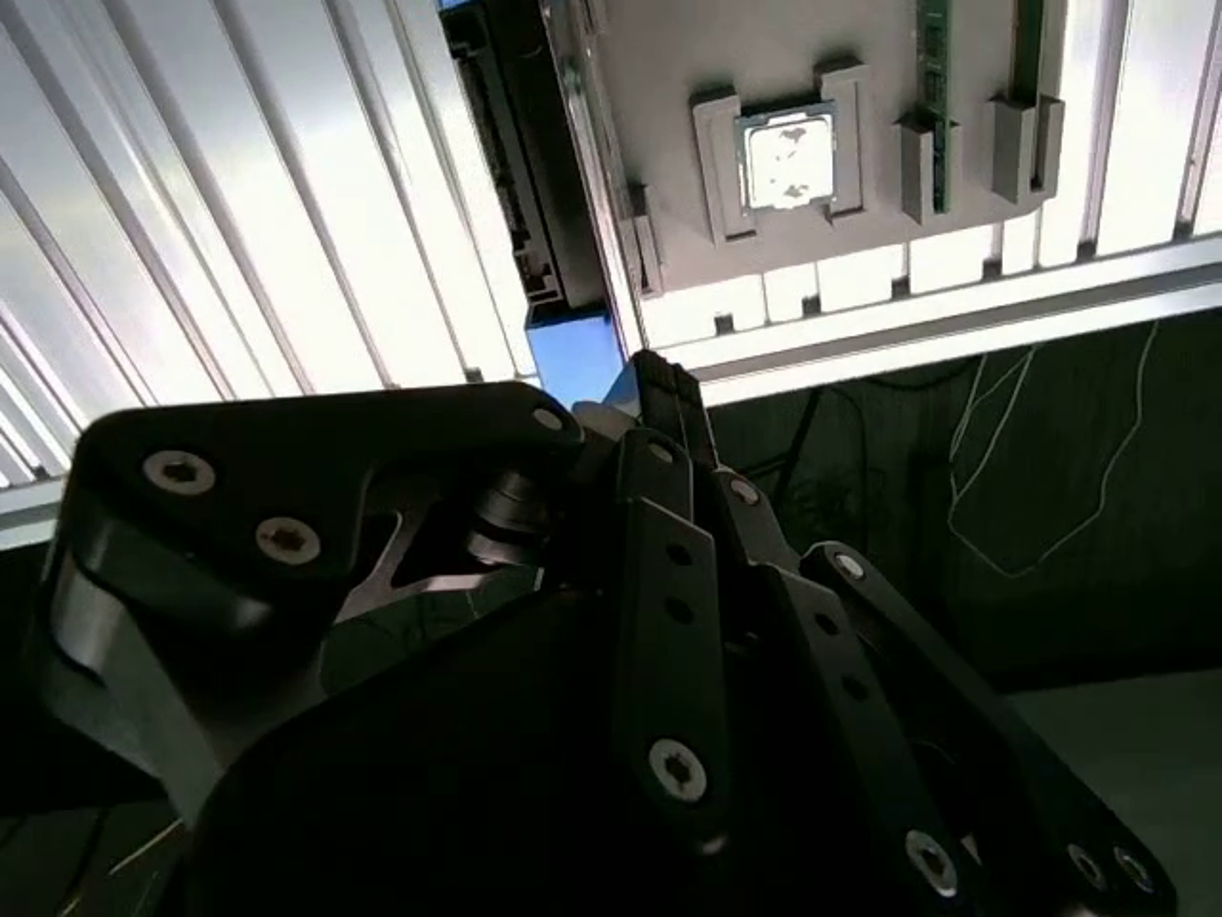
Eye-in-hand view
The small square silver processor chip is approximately 3.5 cm in width.
